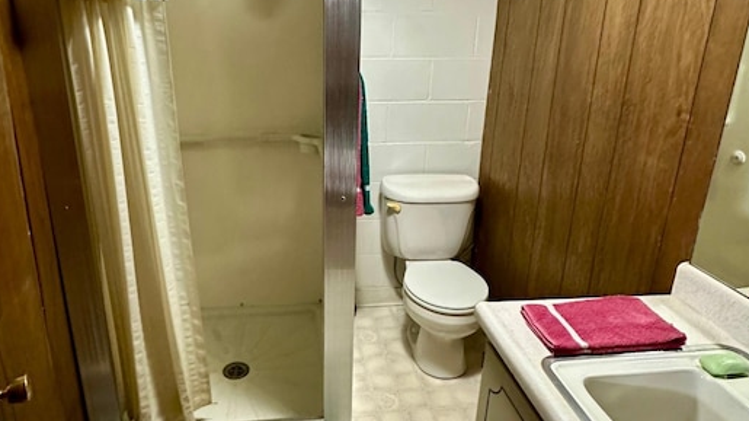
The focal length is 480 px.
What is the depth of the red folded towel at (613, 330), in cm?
112.2
